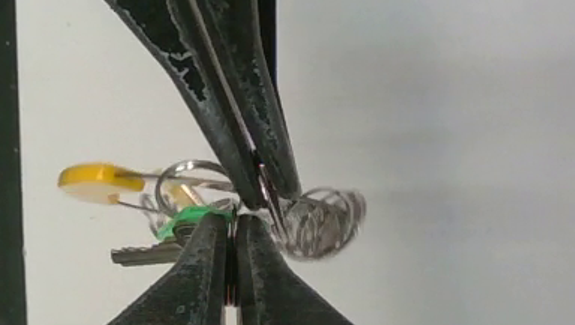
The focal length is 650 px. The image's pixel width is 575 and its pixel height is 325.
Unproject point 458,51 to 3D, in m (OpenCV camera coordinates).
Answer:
(0.115, -0.075, 0.447)

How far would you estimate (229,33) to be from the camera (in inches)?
4.88

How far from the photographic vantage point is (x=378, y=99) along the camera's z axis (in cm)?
42.8

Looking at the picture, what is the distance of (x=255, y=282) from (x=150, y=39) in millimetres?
52

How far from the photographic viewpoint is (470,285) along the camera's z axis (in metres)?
0.426

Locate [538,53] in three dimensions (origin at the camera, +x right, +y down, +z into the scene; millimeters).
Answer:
(174, -76, 462)

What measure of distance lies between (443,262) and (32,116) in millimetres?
273

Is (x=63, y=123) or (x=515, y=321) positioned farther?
(x=515, y=321)

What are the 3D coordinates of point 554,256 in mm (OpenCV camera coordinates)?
(177, 63, 443)

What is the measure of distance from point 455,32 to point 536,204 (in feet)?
0.421

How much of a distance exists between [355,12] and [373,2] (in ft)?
0.050

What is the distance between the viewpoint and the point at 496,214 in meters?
0.437

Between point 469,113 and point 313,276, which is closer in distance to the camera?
point 313,276

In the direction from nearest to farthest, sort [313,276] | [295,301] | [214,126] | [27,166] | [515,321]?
[295,301]
[214,126]
[27,166]
[313,276]
[515,321]

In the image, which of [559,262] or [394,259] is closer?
[394,259]

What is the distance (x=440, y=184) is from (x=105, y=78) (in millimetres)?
225

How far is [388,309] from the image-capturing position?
1.346ft

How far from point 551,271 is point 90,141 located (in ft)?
1.021

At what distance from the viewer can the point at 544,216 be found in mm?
445

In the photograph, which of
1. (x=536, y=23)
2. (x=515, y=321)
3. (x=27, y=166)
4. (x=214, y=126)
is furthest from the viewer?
(x=536, y=23)

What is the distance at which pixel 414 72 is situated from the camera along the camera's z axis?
0.437 metres

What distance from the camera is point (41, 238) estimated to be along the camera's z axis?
1.197 feet

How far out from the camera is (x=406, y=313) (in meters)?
0.413
